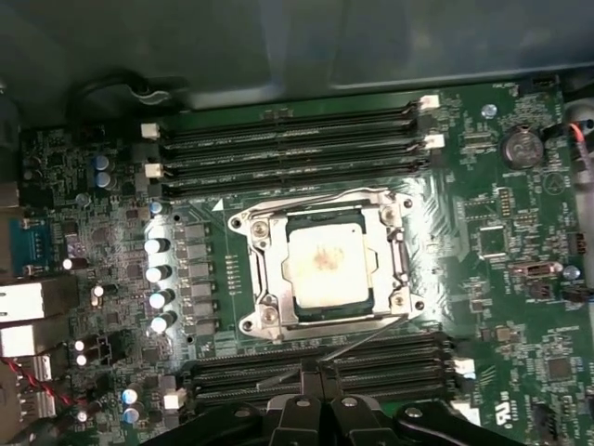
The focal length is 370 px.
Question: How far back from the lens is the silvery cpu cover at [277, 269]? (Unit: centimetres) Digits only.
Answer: 19.3

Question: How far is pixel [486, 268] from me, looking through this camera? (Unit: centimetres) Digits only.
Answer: 20.2

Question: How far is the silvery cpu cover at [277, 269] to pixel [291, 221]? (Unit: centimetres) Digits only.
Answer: 2.7

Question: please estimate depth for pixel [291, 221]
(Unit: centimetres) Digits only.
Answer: 19.6

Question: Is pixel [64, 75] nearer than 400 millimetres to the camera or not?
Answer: yep

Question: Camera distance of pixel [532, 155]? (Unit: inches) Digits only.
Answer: 7.8

